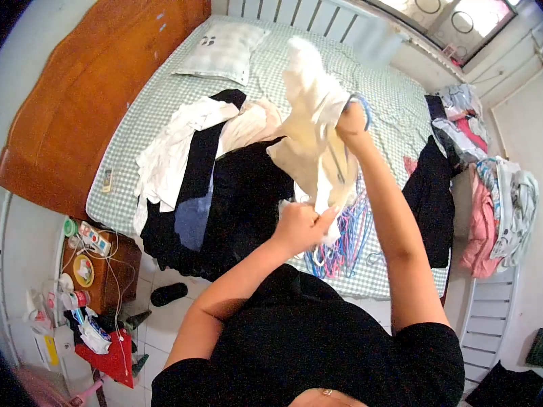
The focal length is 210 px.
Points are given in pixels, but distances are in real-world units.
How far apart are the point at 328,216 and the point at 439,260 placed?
3.737 feet

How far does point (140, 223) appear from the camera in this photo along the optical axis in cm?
76.4

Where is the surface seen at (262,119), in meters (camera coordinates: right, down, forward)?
(-0.041, -0.372, 0.871)

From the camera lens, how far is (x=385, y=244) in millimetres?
331

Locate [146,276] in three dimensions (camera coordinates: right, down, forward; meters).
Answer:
(-0.793, 0.456, 1.087)

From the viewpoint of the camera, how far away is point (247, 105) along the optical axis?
93.8 centimetres

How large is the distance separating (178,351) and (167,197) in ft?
2.107

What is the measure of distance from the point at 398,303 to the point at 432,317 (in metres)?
0.083

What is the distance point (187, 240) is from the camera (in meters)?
0.753

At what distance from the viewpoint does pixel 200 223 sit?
0.751 meters

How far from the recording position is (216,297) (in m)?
0.334

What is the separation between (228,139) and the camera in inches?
31.11

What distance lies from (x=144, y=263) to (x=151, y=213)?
56.7 cm

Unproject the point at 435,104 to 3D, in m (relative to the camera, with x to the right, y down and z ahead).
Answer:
(1.366, -0.833, 1.203)

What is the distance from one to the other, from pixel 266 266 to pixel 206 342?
161 millimetres

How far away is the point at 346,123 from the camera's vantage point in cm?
31.6

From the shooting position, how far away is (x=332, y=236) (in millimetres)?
760

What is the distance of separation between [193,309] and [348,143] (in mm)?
409
